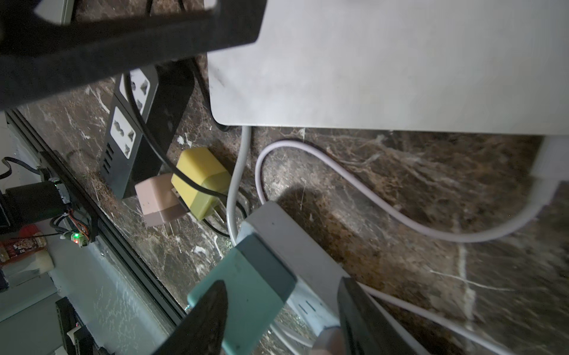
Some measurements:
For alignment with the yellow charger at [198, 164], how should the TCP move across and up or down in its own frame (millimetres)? Go 69 millimetres to the left and 25 millimetres up.
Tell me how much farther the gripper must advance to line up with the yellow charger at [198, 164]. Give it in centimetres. Close to 8.4 centimetres.
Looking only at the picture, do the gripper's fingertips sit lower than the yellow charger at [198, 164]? Yes.
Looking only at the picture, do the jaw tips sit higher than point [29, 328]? Yes.
